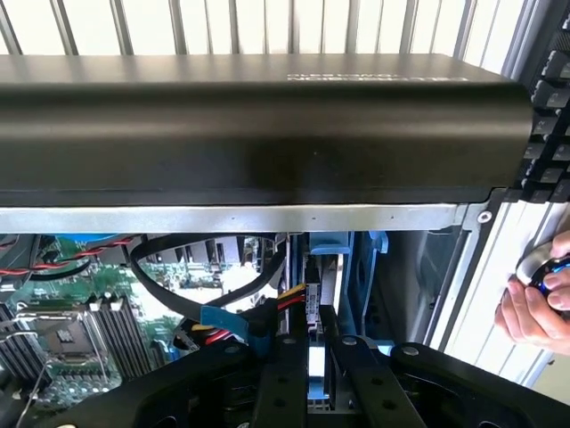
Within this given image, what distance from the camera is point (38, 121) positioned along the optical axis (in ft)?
0.350

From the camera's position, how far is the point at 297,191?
118mm

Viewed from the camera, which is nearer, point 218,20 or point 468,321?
point 218,20

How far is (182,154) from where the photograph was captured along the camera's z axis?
0.110 metres

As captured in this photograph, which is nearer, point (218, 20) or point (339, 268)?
point (339, 268)

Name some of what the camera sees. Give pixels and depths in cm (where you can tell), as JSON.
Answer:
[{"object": "disk", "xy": [312, 290], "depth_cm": 15.4}, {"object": "cables", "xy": [223, 316]}]

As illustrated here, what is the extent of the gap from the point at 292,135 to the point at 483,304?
38.7cm

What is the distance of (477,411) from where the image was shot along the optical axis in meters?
0.084

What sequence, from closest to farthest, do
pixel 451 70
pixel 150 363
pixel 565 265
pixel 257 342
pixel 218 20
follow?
pixel 257 342, pixel 451 70, pixel 218 20, pixel 565 265, pixel 150 363

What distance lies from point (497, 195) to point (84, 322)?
39.6 centimetres

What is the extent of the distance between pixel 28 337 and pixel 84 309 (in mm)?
88

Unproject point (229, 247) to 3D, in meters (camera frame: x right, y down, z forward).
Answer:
(-0.036, 0.019, 0.226)

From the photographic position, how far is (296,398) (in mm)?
77

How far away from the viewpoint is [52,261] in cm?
32.0

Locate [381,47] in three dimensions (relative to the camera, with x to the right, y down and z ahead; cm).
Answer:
(7.0, -12.2, 25.0)

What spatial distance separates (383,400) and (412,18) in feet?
0.825

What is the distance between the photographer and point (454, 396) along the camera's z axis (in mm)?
89

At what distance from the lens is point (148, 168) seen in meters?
0.112
